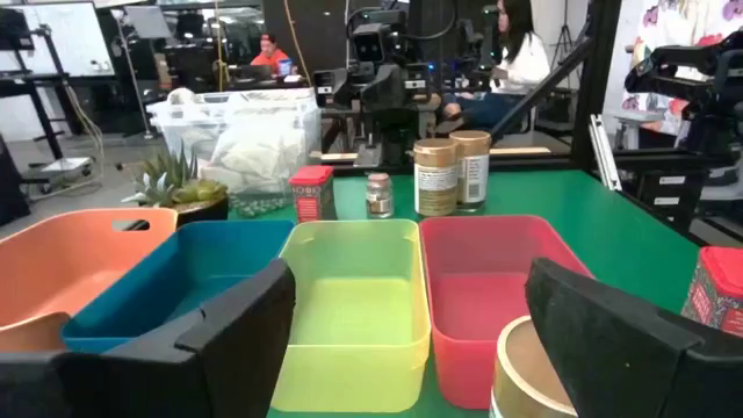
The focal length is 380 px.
What distance along the pointing axis separates the jaws from the red-lidded smoked paprika tin at (310, 181)? No need to be exact. Say it as you would aloud.
thirty-eight centimetres
